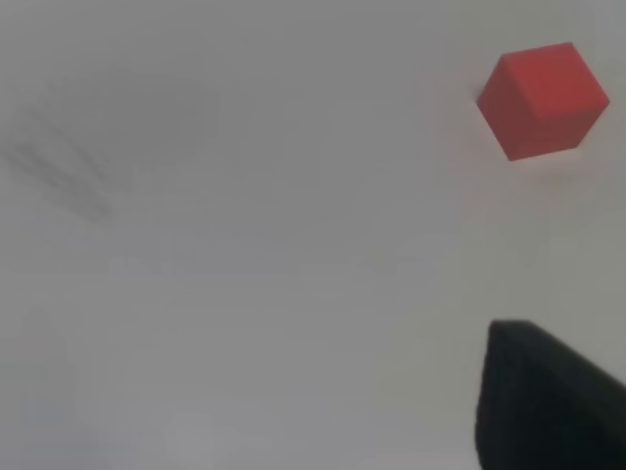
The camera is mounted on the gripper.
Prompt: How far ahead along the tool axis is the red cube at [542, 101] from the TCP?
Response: approximately 11.1 inches

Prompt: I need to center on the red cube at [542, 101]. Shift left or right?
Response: right

